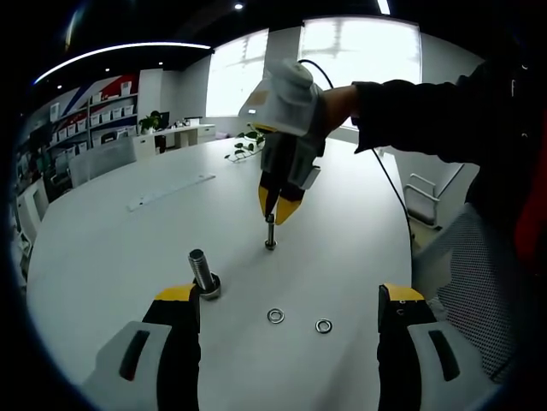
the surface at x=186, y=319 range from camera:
2.6 inches.
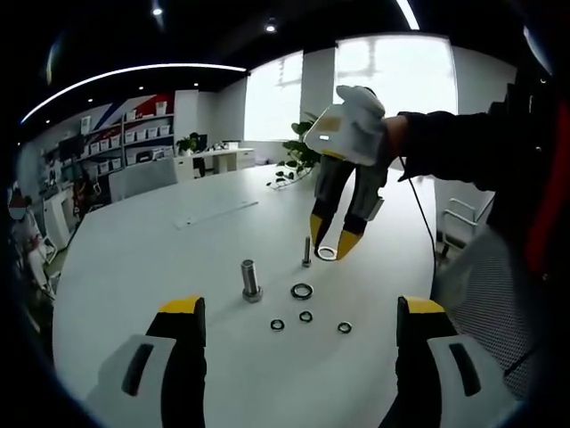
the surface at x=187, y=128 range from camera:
158.1 inches.
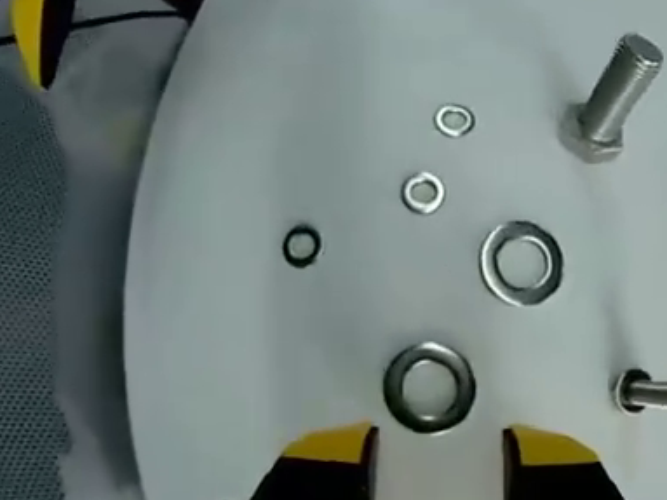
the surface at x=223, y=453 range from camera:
5.6 inches.
